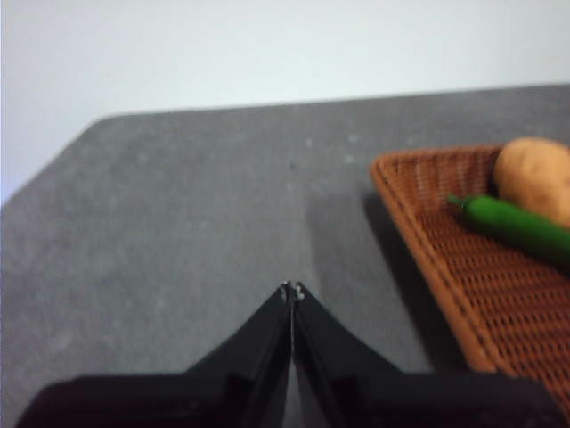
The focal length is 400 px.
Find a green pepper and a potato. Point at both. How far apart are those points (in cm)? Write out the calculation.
Green pepper: at (525, 231), depth ≈ 31.2 cm
Potato: at (531, 174), depth ≈ 32.8 cm
Offset in the image plane ≈ 4.7 cm
Depth offset = 32.8 − 31.2 = 1.6 cm
Straight-line distance = √(offset in the image plane² + depth offset²) = √(4.7² + 1.6²) = 5.0 cm
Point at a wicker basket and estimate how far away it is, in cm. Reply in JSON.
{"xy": [503, 300], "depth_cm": 28.2}
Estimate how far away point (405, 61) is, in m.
0.719
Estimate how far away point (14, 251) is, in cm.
38.7
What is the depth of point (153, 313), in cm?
30.7
